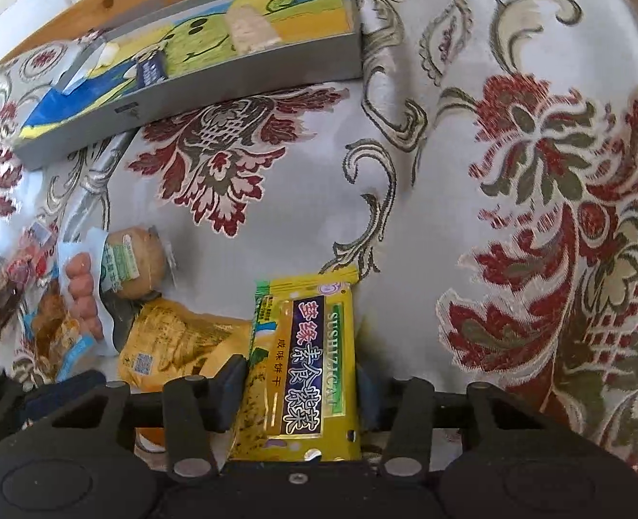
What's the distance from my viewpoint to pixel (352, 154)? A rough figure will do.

I'd estimate 20 centimetres.

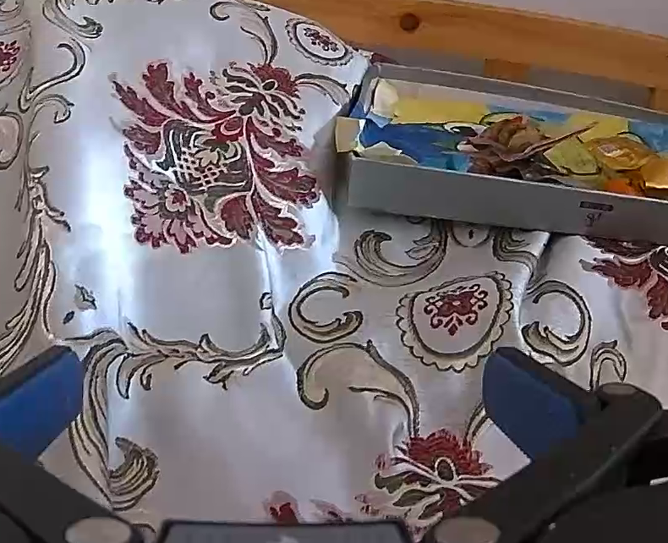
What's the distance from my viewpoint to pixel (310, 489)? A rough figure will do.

I'd estimate 25 centimetres.

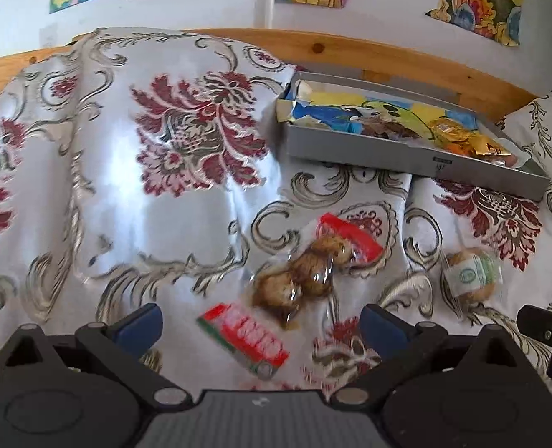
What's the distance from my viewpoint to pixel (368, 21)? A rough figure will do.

I'd estimate 47 centimetres.

